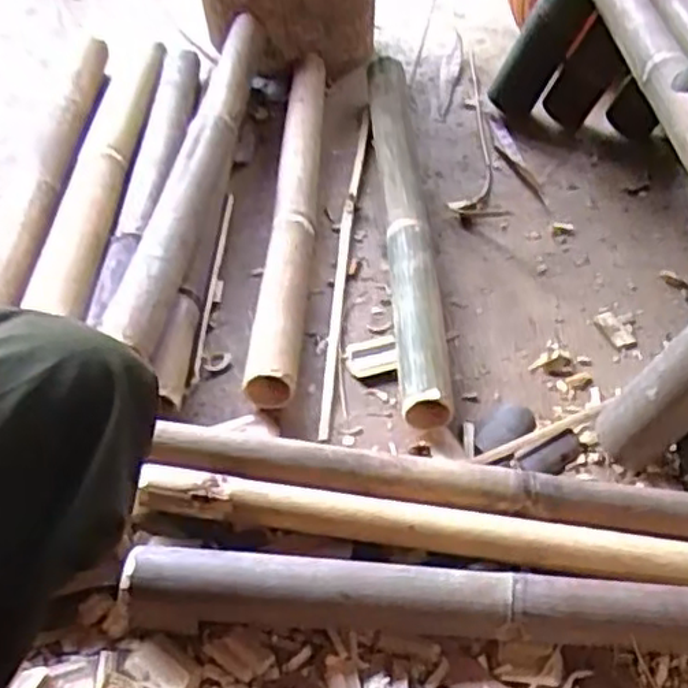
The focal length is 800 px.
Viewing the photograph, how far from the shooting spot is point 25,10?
1475 mm

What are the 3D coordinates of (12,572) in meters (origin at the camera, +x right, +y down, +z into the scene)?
(-0.180, 0.129, 0.472)

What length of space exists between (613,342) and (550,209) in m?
0.237

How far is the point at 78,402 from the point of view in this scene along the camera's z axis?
45.9cm

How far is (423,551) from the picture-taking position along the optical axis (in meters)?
0.672

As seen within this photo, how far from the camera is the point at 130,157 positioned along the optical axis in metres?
1.051

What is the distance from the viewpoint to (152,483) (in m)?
0.704

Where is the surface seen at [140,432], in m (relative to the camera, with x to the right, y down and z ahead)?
(-0.115, 0.054, 0.488)

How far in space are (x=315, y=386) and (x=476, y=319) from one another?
0.686ft

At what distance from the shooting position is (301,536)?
69.7 centimetres

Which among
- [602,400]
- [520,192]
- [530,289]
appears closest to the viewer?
[602,400]

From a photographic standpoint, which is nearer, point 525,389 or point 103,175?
point 525,389

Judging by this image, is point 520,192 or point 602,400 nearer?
point 602,400

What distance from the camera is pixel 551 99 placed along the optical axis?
1132 mm

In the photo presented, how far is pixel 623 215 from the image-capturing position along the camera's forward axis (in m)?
1.023

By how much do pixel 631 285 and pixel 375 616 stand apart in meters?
0.529

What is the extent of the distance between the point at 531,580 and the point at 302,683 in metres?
0.199

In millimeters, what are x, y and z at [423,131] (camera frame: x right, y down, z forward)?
(121, -301, 1186)

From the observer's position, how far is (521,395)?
82.0 centimetres

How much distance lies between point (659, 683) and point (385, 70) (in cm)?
87.8

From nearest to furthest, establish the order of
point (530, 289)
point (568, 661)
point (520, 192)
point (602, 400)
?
1. point (568, 661)
2. point (602, 400)
3. point (530, 289)
4. point (520, 192)

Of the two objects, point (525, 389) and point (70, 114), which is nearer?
point (525, 389)

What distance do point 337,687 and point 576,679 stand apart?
19.1 cm
